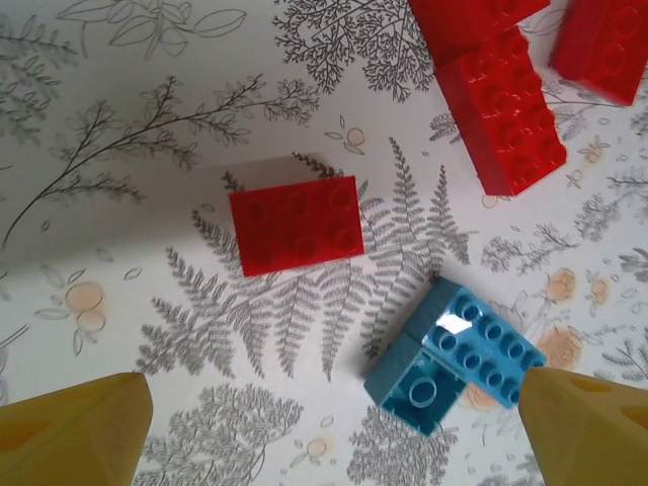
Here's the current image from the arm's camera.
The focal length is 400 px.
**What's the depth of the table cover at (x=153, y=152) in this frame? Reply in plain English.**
The table cover at (x=153, y=152) sits 14.9 centimetres from the camera.

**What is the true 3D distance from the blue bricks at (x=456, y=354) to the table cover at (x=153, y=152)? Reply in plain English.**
Straight-line distance, the blue bricks at (x=456, y=354) to the table cover at (x=153, y=152): 15.2 centimetres.

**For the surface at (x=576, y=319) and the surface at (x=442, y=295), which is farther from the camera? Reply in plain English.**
Given the surface at (x=576, y=319) and the surface at (x=442, y=295), the farther one from the lens is the surface at (x=576, y=319).

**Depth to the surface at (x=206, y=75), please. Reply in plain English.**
The depth at the surface at (x=206, y=75) is 15.0 centimetres.

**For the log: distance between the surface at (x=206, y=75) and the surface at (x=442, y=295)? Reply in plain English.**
A straight line from the surface at (x=206, y=75) to the surface at (x=442, y=295) would be 13.4 centimetres long.

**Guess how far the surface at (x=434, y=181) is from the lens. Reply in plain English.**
The surface at (x=434, y=181) sits 18.0 centimetres from the camera.

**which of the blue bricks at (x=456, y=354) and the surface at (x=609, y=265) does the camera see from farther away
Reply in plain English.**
Between the surface at (x=609, y=265) and the blue bricks at (x=456, y=354), the one that lies farther from the camera is the surface at (x=609, y=265).

